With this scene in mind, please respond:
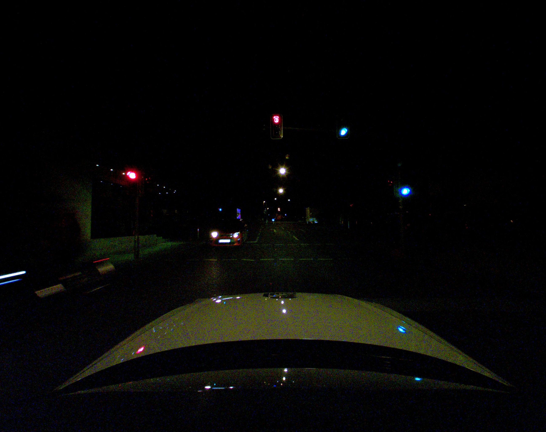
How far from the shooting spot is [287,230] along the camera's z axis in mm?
22083

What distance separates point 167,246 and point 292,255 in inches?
266

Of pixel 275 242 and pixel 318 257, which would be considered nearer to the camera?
pixel 318 257

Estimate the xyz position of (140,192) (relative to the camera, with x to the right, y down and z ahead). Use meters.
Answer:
(-5.22, -0.83, 7.84)

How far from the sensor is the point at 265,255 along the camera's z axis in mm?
8032

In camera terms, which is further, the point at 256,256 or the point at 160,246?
the point at 160,246

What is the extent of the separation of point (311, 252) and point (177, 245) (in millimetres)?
7098

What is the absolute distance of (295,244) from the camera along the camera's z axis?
37.5ft

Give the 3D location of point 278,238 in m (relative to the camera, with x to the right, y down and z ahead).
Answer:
(0.11, 1.67, 14.66)

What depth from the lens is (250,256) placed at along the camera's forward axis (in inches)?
315

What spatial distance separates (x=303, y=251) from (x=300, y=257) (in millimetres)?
1314

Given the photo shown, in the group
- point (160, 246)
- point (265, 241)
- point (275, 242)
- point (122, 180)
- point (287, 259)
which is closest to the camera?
point (287, 259)

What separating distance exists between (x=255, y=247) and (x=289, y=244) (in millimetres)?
2105

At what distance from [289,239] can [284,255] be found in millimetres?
5688

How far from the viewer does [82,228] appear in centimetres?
362

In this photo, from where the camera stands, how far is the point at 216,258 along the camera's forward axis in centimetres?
776

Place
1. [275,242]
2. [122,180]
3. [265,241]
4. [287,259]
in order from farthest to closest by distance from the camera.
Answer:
1. [265,241]
2. [275,242]
3. [122,180]
4. [287,259]

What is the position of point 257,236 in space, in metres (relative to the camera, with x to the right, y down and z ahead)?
(-1.50, 1.68, 16.34)

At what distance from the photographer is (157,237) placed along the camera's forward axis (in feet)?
37.9

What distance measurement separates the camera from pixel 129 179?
867 cm

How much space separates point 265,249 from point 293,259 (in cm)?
267

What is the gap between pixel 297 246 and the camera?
1056 cm

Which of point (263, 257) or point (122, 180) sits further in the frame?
point (122, 180)
